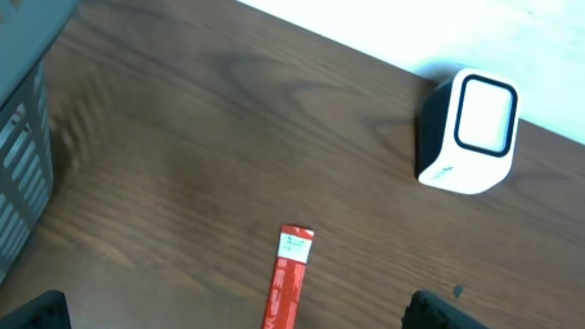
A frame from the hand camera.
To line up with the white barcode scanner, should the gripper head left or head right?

right

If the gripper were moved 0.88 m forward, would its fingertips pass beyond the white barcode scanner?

yes

